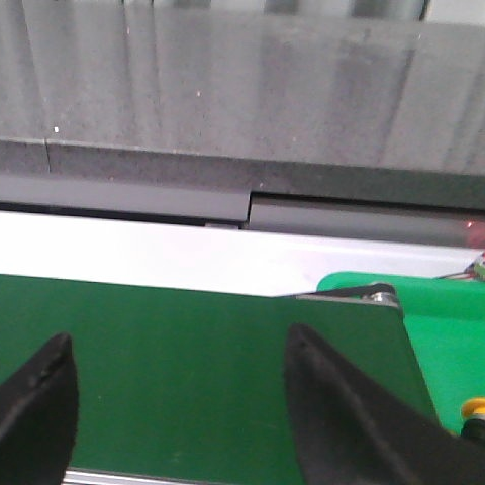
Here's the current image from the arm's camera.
- sideways offset the green tray at <454, 317> vs gripper
A rough figure will do.
- That's 251 mm right.
- What is the projected distance from the fingertips to the green tray at <454, 317> along the approach direction? A rough figure will do.
- Approximately 309 mm.
